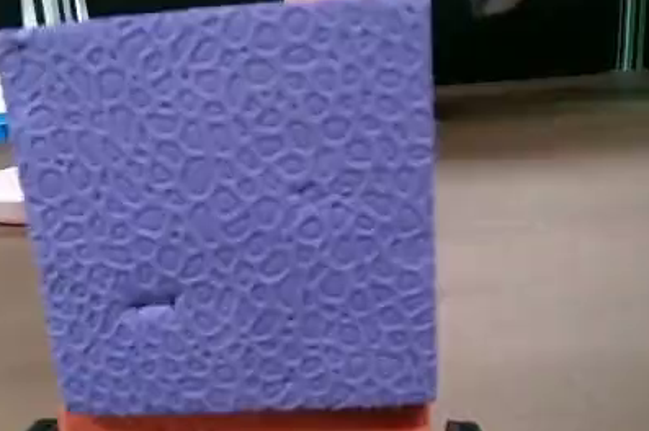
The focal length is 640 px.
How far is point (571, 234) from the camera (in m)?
0.35
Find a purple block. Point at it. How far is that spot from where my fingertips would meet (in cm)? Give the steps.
Where the fingertips would meet: at (261, 430), depth ≈ 15.6 cm
Purple block: at (229, 199), depth ≈ 9.4 cm
Forward = object depth - fingertip depth = 9.4 - 15.6 = -6.2 cm
Right of the fingertips ≈ -0.1 cm
Down from the fingertips ≈ -5.4 cm
Total distance = sqrt(forward^2 + right^2 + down^2) = sqrt((-6.2)^2 + (-0.1)^2 + (-5.4)^2) = 8.2 cm
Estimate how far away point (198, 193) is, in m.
0.09
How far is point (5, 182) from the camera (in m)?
0.54
